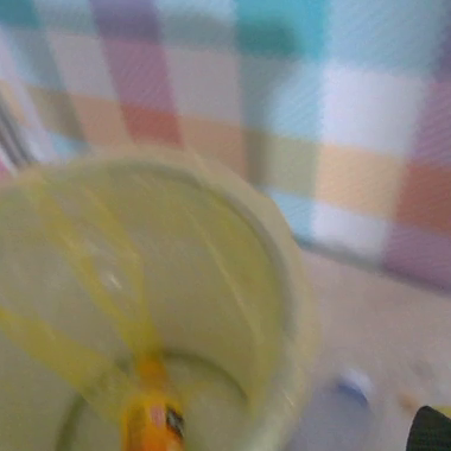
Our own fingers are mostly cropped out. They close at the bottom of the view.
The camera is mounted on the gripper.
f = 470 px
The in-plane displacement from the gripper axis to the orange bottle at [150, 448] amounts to 2 cm to the left and 26 cm down.
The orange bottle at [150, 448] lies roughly 35 cm from the fingertips.
